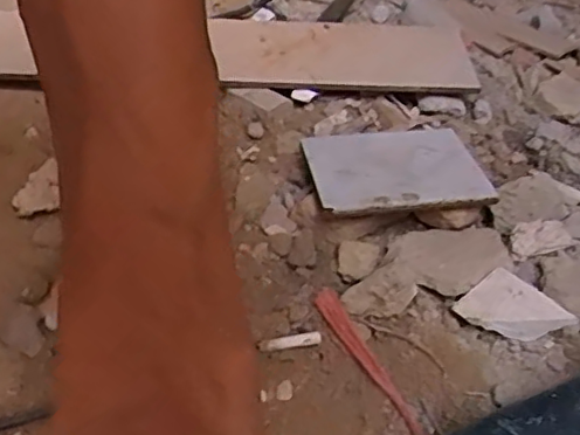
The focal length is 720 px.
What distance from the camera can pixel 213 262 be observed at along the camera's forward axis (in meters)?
0.22

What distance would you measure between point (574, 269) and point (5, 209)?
0.38 meters

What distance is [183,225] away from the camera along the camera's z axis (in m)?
0.21

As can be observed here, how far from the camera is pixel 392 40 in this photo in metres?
0.65

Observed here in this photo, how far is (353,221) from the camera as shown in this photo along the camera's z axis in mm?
463

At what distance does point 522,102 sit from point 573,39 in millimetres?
131

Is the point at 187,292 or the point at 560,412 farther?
the point at 560,412

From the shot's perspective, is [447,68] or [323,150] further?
[447,68]

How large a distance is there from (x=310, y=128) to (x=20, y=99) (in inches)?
9.15

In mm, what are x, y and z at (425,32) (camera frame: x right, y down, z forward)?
(123, -169, 651)

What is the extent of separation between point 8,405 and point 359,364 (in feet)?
0.61

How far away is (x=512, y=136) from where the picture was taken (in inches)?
22.88

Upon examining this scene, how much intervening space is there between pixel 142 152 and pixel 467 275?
27.0 centimetres

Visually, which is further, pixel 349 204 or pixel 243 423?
pixel 349 204

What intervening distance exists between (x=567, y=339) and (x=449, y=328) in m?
0.07

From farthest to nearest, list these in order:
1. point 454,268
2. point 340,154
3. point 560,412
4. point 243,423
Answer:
point 340,154 → point 454,268 → point 560,412 → point 243,423

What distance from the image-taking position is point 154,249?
0.20 m

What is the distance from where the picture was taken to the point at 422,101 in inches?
22.99

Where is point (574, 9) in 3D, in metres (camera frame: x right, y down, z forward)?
(0.298, -0.217, 0.745)

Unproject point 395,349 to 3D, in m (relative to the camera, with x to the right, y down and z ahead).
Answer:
(0.060, 0.075, 0.407)

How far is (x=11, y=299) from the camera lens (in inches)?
16.32

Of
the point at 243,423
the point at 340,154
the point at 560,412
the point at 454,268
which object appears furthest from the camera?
the point at 340,154

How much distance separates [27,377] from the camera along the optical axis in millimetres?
391
